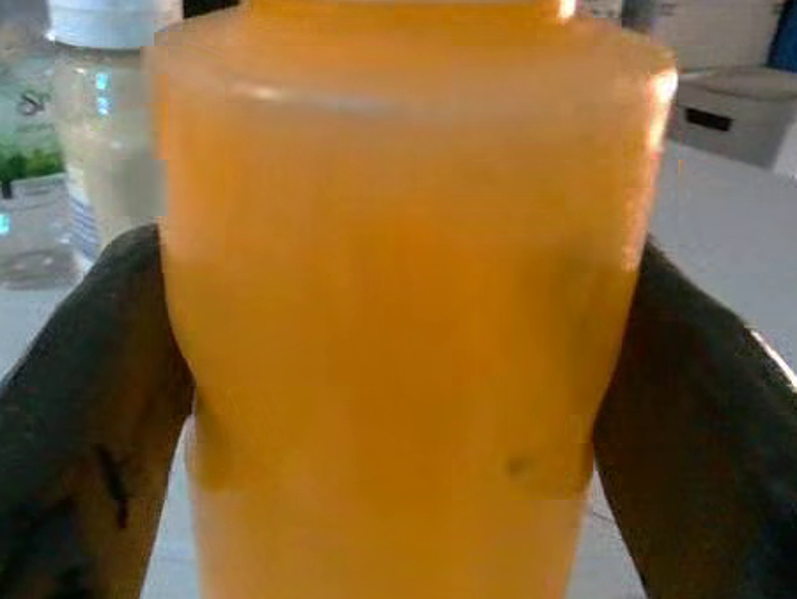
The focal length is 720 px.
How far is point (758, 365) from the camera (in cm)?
6.2
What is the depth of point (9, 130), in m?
0.28
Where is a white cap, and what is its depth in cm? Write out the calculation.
Location: (103, 9)
Opposite edges: (50, 9), (181, 9)
Apparent span = 181 - 50 = 131 px
Real span: about 3.8 cm
Distance from the camera = focal length * real span / apparent span = 720 * 3.8 / 131 = 20.9 cm
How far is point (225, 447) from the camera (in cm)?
7.7
